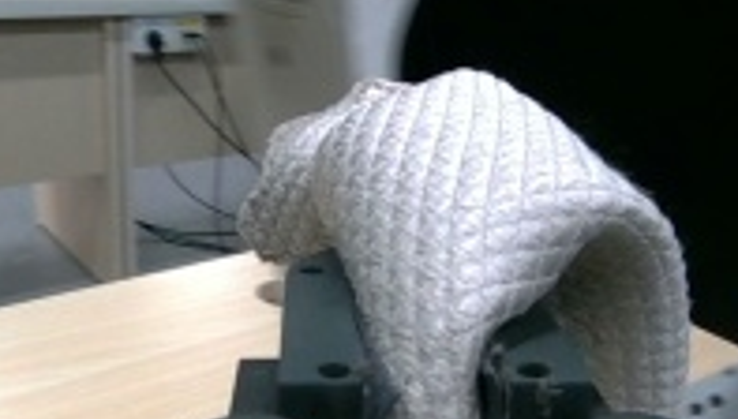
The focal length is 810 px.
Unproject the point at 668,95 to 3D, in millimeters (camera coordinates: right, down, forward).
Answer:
(482, -183, 1344)

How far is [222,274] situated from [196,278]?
0.02 m

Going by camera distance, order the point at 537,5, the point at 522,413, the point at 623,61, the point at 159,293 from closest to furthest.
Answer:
1. the point at 522,413
2. the point at 159,293
3. the point at 623,61
4. the point at 537,5

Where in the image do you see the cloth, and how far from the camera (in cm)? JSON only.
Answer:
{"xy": [466, 233], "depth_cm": 8.7}

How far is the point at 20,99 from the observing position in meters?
1.66

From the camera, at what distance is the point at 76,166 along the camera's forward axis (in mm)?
1798

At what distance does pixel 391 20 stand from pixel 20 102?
171.1 centimetres

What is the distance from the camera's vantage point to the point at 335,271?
101 mm

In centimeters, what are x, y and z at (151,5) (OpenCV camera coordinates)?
(-46.3, -43.3, 172.9)

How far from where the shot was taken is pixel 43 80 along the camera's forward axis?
5.492 feet

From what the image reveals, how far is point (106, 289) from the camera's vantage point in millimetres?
628

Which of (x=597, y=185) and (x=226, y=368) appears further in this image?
(x=226, y=368)

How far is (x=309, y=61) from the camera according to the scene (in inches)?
5.45

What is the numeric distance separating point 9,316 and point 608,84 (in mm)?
1121

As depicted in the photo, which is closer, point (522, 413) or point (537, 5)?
point (522, 413)

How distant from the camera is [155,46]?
178.2 cm

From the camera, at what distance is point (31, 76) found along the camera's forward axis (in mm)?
1658

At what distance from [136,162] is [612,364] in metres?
1.85
